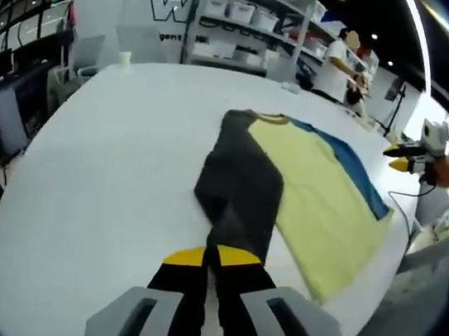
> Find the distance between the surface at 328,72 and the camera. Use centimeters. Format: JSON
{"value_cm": 126.2}
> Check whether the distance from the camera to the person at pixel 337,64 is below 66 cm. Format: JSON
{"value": false}
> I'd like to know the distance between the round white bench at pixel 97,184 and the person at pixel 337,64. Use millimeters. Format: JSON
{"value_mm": 1820}
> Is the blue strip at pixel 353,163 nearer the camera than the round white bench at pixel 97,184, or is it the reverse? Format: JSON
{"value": "round white bench"}
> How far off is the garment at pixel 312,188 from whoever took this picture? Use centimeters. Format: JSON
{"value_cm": 27.2}
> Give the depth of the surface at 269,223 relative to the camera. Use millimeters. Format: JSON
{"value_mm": 199}
